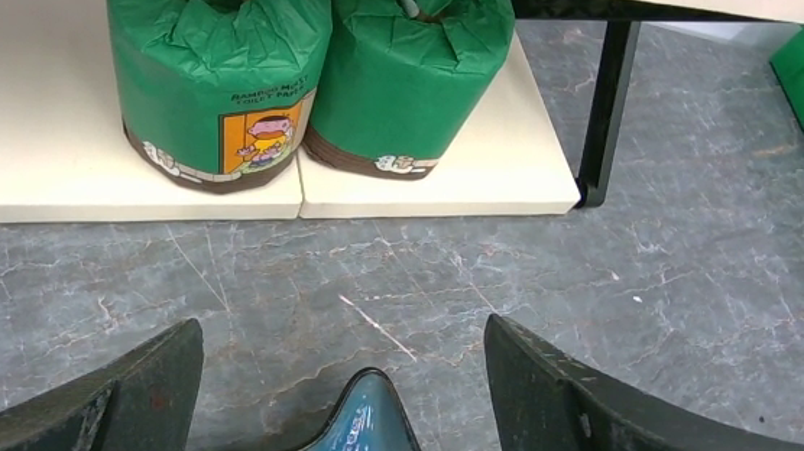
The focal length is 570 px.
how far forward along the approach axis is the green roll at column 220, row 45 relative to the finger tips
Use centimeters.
The green roll at column 220, row 45 is 17 centimeters ahead.
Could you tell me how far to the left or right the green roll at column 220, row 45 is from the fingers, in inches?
It's 2 inches to the left.
